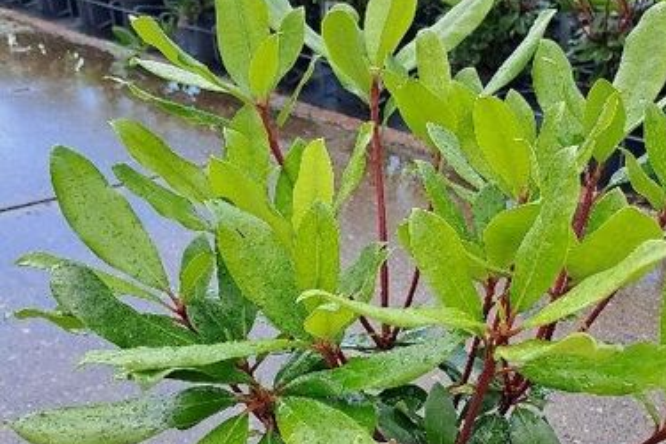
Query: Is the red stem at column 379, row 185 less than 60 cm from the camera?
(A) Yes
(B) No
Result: (B)
